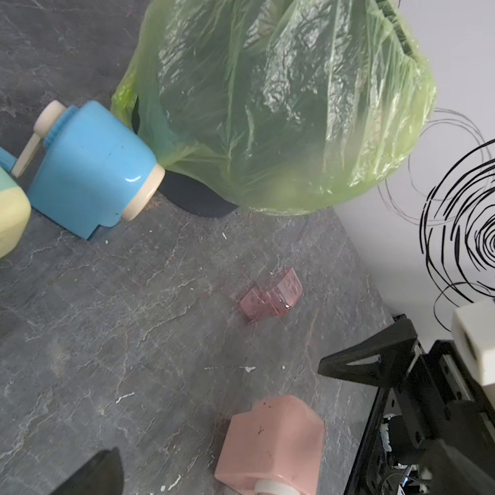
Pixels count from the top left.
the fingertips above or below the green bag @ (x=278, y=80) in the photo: Below.
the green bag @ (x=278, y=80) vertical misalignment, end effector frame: Up by 0.096m.
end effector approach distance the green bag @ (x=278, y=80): 0.167m.
